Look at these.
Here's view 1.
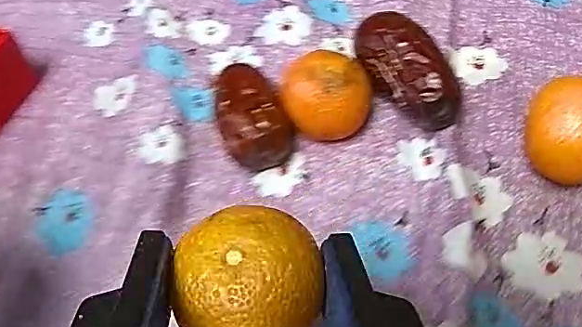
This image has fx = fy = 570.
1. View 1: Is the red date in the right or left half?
right
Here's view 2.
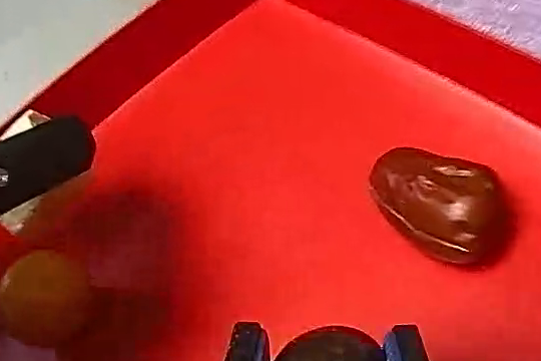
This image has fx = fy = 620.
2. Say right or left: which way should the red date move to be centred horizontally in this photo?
left
